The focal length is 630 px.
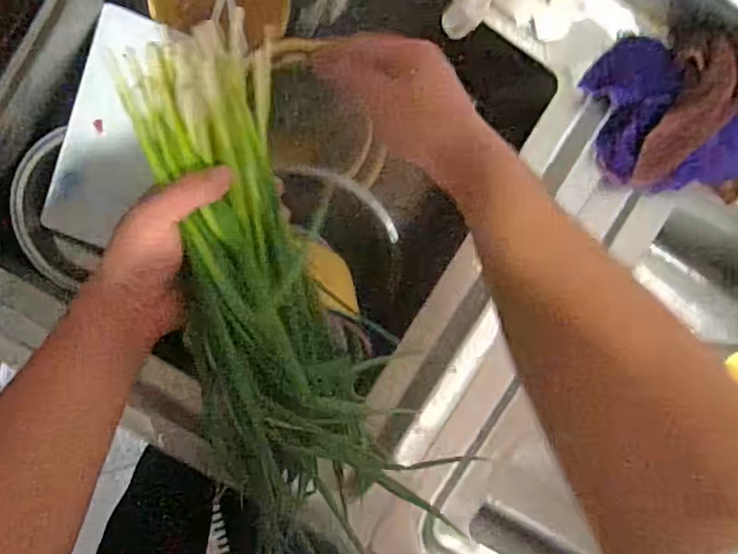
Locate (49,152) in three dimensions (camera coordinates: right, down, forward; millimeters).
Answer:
(-336, -131, 616)

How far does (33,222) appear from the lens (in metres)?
0.606

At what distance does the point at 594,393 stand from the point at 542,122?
1.047 feet

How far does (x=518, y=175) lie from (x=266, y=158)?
0.170m

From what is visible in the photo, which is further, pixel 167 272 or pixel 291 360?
pixel 291 360

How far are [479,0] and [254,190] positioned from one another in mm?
296

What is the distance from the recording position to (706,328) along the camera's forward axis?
0.877 m

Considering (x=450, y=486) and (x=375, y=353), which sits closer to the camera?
(x=375, y=353)

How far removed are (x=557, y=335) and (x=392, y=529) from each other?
0.295 metres

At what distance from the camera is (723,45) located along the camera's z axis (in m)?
0.566

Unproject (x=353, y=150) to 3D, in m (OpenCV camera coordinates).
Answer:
(-0.021, -0.131, 0.660)

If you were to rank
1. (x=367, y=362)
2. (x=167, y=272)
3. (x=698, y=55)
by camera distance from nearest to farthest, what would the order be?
(x=167, y=272) → (x=367, y=362) → (x=698, y=55)

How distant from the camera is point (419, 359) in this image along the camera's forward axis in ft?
1.944

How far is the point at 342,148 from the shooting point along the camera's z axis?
0.662 m

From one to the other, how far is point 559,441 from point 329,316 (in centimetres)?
17.6

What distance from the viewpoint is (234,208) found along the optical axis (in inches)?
16.21

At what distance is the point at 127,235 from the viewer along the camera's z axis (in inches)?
15.50

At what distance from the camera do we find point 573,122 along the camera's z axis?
0.619 m

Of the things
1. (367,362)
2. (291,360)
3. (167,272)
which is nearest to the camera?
(167,272)

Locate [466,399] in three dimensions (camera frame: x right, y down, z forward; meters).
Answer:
(0.087, 0.116, 0.611)

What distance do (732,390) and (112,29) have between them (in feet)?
1.875

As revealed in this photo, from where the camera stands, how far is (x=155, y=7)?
62.1 centimetres

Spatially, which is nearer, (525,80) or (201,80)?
(201,80)
